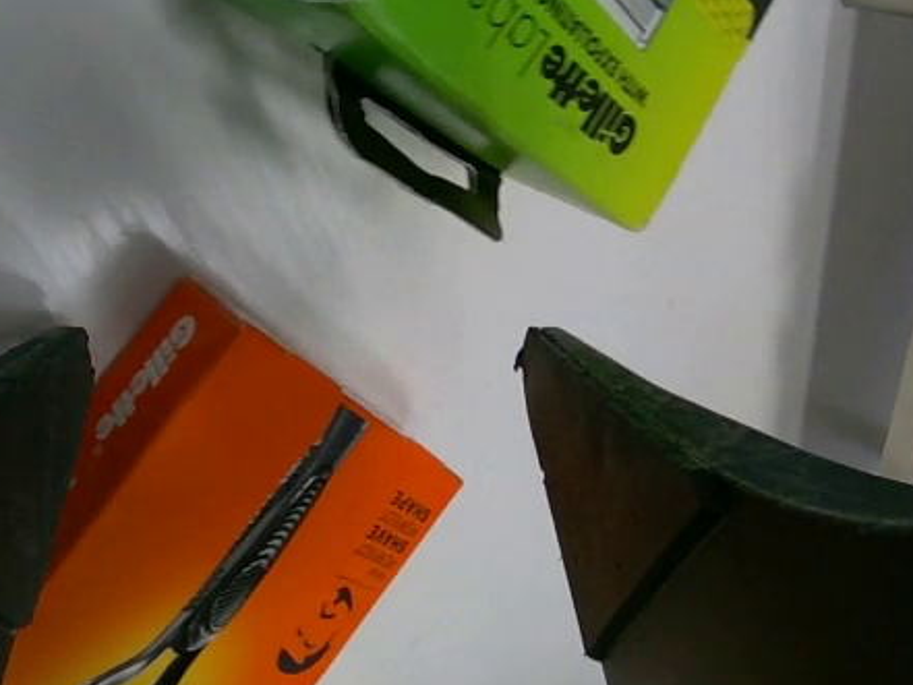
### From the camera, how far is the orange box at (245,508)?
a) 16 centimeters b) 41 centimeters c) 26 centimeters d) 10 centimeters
a)

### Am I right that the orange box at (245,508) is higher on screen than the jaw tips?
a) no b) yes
a)

